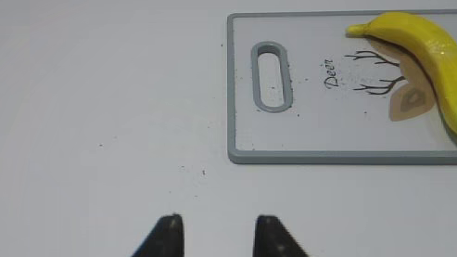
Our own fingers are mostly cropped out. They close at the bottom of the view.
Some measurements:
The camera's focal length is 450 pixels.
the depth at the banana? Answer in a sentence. It's 0.455 m away.
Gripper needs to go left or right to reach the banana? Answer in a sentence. I'd say right.
